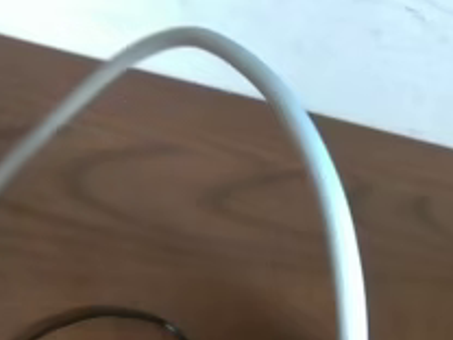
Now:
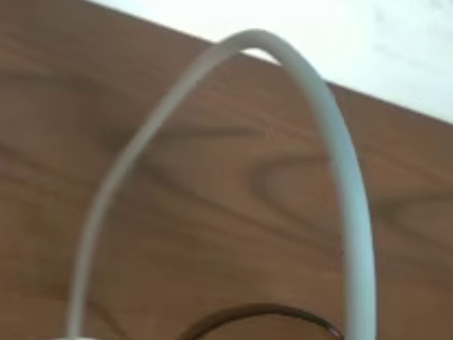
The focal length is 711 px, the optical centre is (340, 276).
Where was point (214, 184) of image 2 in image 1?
[23, 186]
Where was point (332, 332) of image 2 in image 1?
[168, 328]
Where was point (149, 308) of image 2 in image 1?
out of view
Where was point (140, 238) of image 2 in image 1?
out of view
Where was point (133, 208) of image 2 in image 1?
out of view
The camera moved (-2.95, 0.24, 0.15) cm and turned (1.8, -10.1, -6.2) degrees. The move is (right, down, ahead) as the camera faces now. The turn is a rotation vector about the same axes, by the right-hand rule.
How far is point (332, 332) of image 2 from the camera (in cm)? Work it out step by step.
In image 1: (168, 328)
Lens distortion: small
Corrected for the turn = (168, 328) rotated by (-1.8, 10.1, 6.2) degrees = (290, 337)
Parallax in x = 290 − 332 = -42 px
Pixels from centre = 290 − 340 = -50 px
Depth = (focal length × move right − pixels from centre × move ahead) / parallax = (711 × (-2.95) − (-50) × 0.15) / (-42) = (-2097.45 − (-7.5)) / (-42) = -2089.95 / (-42) = 49.8 cm
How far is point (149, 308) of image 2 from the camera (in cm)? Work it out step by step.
In image 1: out of view, so can't triangulate
Estimated depth ≈ 43.0 cm
